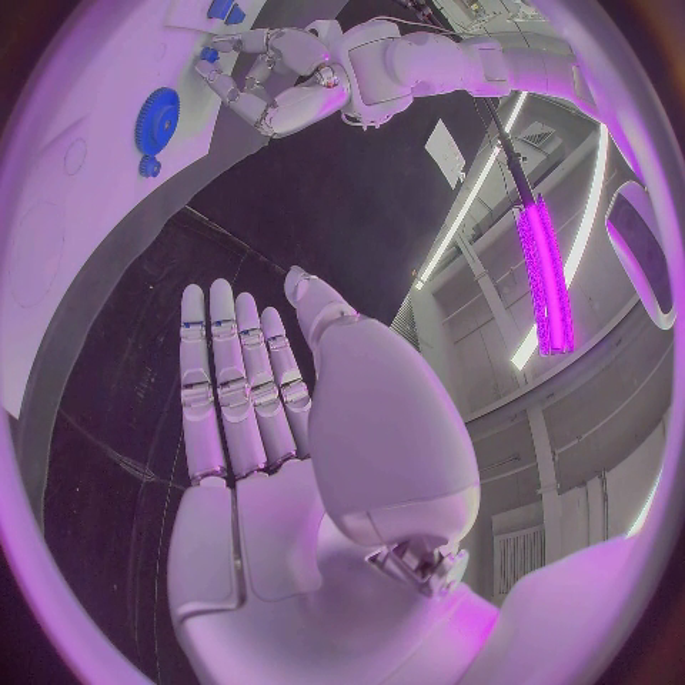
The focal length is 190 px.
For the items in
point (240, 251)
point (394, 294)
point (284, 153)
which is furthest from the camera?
point (394, 294)

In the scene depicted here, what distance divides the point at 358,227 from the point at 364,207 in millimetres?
86

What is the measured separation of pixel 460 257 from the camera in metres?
2.447

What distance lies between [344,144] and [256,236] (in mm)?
530

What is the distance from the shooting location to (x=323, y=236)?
2.841 ft

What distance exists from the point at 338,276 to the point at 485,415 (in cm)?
208.4

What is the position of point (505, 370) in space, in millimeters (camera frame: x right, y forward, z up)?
(2022, 1728, -264)

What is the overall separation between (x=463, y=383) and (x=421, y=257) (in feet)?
6.419

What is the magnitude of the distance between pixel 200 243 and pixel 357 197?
73.8cm

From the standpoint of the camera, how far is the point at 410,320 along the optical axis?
1.956 metres

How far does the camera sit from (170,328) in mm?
525

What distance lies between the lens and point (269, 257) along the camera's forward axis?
2.770 ft

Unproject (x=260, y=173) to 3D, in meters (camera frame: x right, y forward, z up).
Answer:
(-0.323, 0.667, 0.586)

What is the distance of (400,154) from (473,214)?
107.00 inches

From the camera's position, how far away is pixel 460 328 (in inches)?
96.61

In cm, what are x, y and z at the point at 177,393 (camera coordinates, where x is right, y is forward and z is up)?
(-52.2, 49.8, -13.4)

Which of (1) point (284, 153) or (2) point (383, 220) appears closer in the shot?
(1) point (284, 153)

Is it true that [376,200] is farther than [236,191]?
Yes

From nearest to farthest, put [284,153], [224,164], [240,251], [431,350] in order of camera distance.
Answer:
[224,164]
[284,153]
[240,251]
[431,350]

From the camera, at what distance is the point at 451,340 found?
255.9 cm

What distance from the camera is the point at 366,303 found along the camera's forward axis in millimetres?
1076

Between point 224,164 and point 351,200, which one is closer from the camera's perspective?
point 224,164

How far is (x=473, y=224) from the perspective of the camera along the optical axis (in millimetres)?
2401
